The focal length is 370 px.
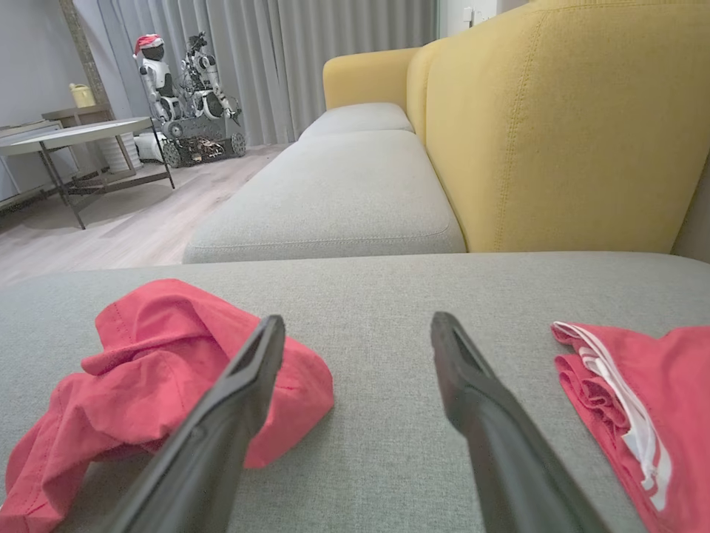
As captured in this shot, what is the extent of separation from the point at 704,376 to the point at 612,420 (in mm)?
71

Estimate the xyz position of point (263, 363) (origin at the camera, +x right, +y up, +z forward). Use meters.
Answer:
(-0.023, -0.024, 0.088)

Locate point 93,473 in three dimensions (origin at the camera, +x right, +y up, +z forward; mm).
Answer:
(-185, -146, 239)

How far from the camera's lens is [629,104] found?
486 millimetres

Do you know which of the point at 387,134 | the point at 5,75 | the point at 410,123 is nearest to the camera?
the point at 387,134

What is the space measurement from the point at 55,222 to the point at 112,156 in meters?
1.244

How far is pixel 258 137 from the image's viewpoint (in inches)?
151.68

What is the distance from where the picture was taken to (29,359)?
35.7 cm

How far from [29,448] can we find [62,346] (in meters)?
0.182

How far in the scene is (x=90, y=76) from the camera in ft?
9.882

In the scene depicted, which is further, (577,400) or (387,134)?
(387,134)

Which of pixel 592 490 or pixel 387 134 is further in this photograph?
pixel 387 134

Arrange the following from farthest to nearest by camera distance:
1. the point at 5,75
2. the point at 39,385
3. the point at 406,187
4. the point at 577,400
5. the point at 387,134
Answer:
1. the point at 5,75
2. the point at 387,134
3. the point at 406,187
4. the point at 39,385
5. the point at 577,400

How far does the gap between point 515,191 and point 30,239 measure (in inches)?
95.44

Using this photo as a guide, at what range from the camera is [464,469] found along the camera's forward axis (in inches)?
8.72

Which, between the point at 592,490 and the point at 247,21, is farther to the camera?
the point at 247,21

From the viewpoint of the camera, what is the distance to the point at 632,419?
213 mm

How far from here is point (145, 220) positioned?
6.509 ft

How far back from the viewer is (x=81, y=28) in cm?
295.1

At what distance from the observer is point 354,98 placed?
2852 mm

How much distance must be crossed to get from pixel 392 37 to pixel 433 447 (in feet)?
12.708

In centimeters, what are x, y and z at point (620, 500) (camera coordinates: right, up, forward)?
(15.6, -13.7, 19.8)

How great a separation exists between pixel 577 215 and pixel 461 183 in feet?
0.821
